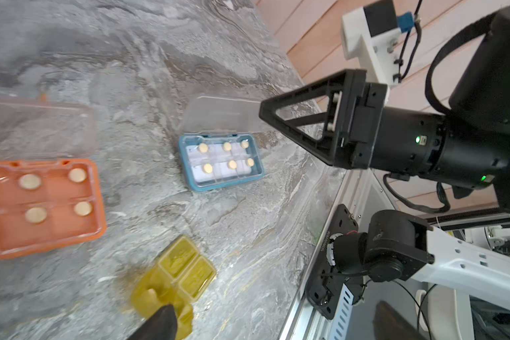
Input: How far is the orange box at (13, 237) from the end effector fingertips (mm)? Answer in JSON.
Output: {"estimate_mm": 197}
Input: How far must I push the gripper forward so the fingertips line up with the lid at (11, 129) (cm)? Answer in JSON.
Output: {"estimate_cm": 11.9}
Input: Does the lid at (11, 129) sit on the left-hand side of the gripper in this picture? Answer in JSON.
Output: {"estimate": true}
